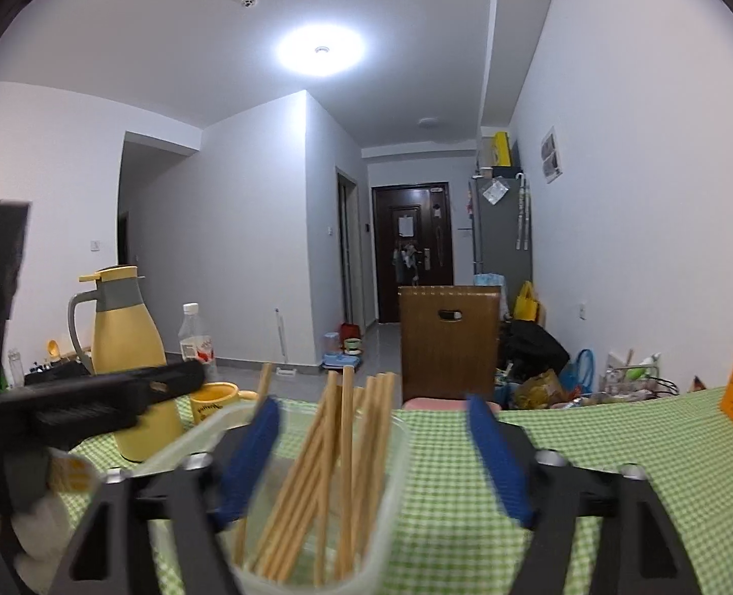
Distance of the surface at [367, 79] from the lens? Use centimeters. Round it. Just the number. 242
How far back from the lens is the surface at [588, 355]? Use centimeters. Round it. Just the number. 135
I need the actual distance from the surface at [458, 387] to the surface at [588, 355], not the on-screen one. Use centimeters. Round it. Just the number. 86
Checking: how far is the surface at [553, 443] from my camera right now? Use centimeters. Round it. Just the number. 38
